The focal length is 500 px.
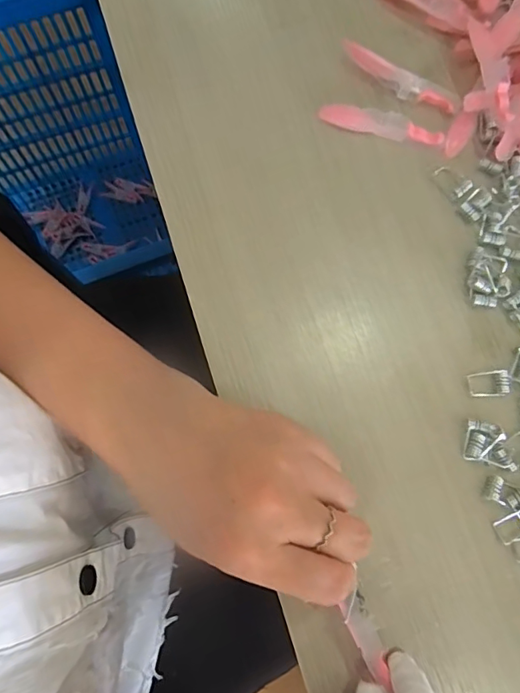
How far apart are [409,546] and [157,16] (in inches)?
14.20

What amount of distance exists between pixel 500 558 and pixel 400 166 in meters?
0.236

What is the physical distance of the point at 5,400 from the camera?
0.229 metres

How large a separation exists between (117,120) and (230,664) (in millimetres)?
993

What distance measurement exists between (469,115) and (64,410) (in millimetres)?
296

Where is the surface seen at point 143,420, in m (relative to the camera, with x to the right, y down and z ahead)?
(-0.053, 0.036, 0.231)

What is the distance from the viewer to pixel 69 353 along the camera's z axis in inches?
9.66

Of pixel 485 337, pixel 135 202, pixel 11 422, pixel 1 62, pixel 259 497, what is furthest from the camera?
pixel 135 202

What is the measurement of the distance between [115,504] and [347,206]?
0.256 m

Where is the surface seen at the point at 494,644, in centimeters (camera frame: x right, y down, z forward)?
(12.2, 15.6, 23.9)

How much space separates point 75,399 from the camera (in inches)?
9.43

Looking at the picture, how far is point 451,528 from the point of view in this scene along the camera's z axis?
252 millimetres

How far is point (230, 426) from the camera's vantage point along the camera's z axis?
0.227 m

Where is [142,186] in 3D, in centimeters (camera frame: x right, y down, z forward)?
(-24.2, -32.9, 109.8)

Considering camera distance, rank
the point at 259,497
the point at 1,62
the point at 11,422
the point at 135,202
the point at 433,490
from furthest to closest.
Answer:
the point at 135,202
the point at 1,62
the point at 433,490
the point at 11,422
the point at 259,497

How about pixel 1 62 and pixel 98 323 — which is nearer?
pixel 98 323

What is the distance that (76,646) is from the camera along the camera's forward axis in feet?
0.751

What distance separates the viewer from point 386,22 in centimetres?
34.3

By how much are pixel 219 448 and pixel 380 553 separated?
0.352 ft

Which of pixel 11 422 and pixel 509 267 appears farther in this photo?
pixel 509 267

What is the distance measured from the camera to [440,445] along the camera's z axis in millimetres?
267

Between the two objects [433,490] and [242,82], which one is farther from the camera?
[242,82]

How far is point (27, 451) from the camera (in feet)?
0.747
